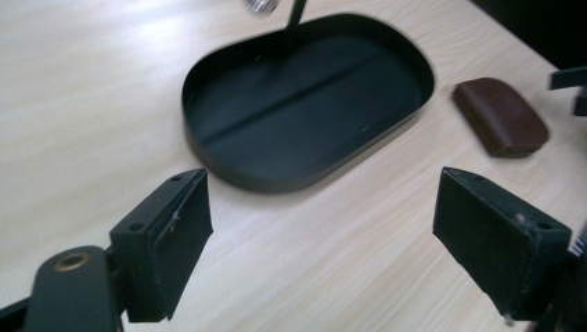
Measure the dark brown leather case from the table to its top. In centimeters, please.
3 cm
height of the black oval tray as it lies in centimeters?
3 cm
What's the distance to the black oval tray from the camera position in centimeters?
30 cm
